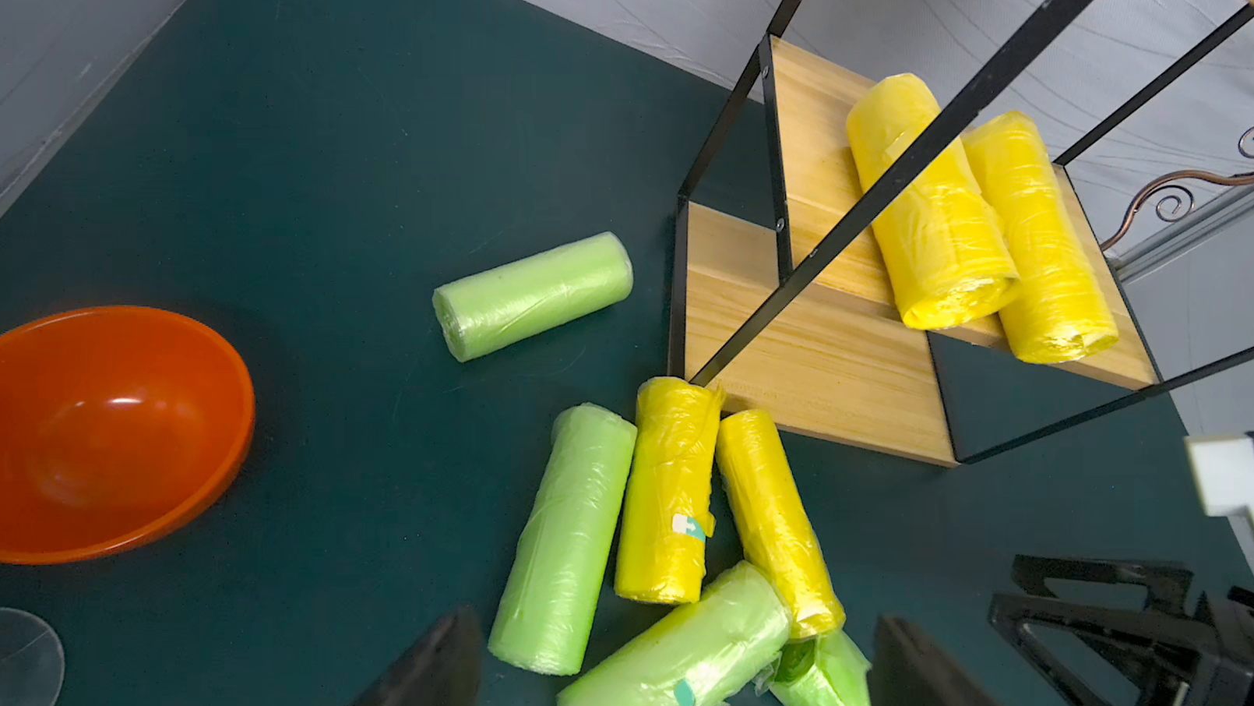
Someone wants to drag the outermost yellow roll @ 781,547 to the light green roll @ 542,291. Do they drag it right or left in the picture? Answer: left
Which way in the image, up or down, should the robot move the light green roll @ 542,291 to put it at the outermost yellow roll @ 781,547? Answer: down
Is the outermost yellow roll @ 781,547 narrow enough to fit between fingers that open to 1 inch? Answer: no
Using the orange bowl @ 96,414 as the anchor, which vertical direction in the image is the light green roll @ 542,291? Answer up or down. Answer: up
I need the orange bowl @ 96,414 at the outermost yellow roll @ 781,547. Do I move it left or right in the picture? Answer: right
